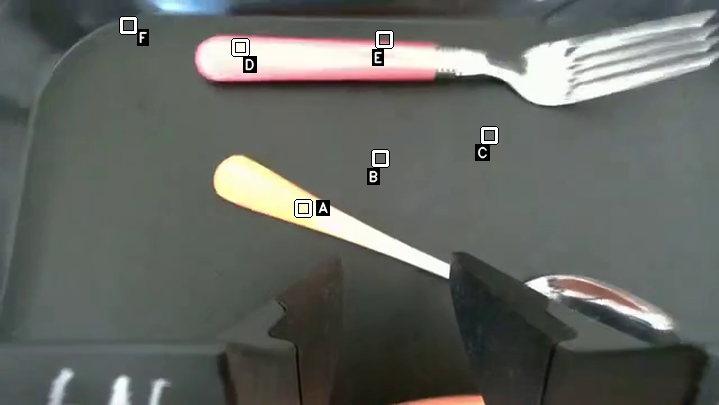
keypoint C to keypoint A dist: 83 mm
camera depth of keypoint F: 151 mm
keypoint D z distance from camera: 143 mm
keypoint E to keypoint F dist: 109 mm
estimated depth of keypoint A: 138 mm
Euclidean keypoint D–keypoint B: 71 mm
